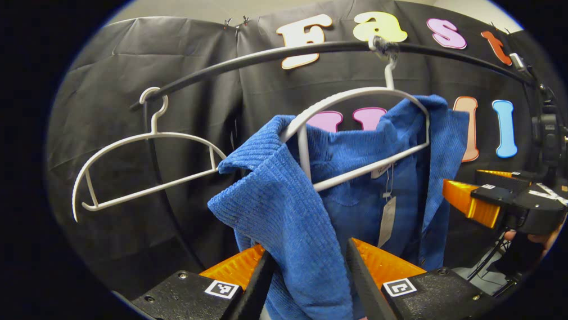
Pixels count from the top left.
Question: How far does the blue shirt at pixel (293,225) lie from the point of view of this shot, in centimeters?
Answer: 10.2

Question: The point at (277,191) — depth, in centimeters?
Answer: 10.3

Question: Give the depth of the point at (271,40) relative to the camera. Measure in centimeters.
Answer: 70.6

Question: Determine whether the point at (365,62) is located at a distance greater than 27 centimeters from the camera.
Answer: Yes.

